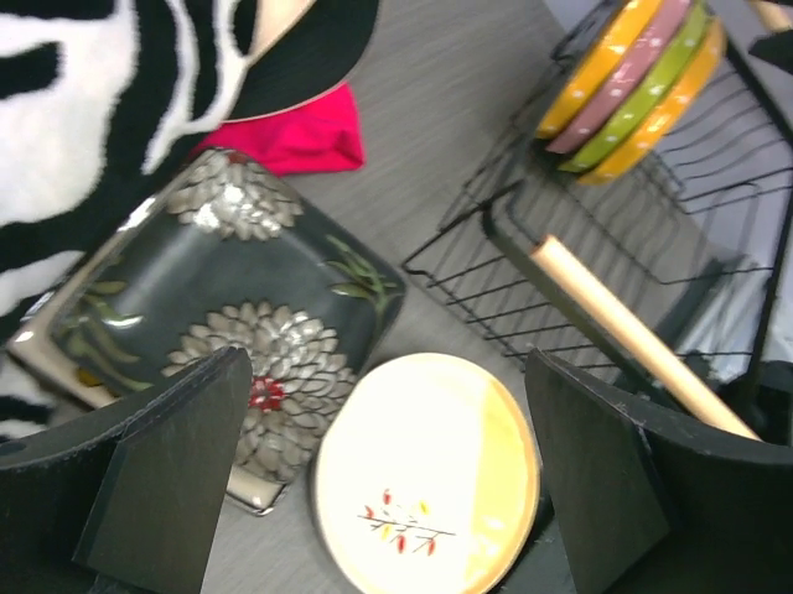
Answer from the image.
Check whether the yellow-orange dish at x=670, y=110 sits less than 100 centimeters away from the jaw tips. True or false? True.
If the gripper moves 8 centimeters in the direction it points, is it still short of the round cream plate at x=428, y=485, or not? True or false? False.
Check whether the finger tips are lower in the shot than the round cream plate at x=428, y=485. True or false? False.
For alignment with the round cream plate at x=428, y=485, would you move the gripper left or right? Looks like right.
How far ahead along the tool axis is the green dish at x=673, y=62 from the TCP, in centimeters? Still 34.1 centimeters.
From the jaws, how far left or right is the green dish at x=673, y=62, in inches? My estimate is 9.6 inches right.
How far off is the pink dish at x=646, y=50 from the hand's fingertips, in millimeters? 411 millimeters in a straight line.
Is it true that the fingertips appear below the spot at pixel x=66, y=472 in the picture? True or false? False.
